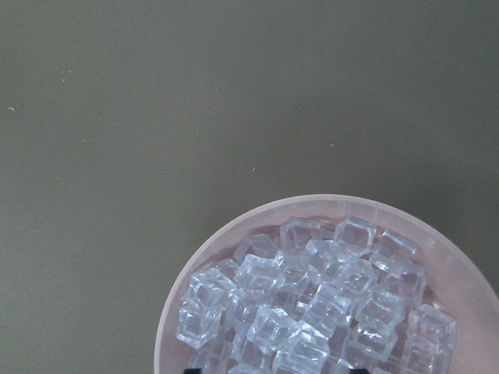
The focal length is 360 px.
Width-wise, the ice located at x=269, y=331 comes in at 24 mm.
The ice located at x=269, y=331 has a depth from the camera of 232 mm.
